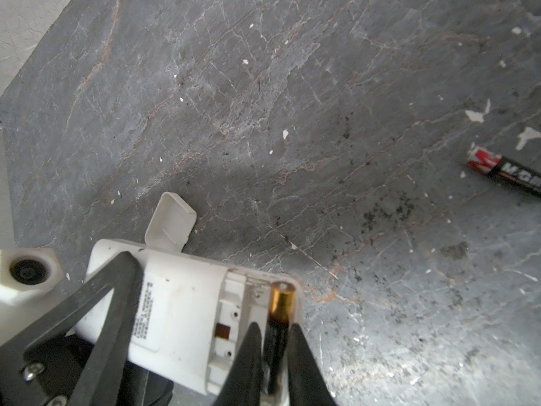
Lining the jaws up with the battery at <501, 168> requires a translation of 11.3 centimetres to the right and 5.2 centimetres up.
Lining the jaws up with the silver screw at <34, 368> requires a translation of 11.3 centimetres to the left and 2.6 centimetres down.
Only counting the approach direction, the battery at <501, 168> is forward of the fingertip plane by 4.5 centimetres.
